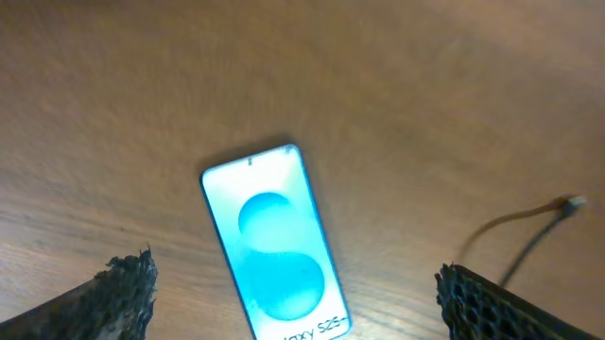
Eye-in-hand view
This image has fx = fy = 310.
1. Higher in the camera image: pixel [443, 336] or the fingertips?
the fingertips
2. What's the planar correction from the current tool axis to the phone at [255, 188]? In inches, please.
left: 1.3; down: 1.5
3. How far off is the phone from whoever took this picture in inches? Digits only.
8.7
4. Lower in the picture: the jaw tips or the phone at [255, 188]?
the jaw tips
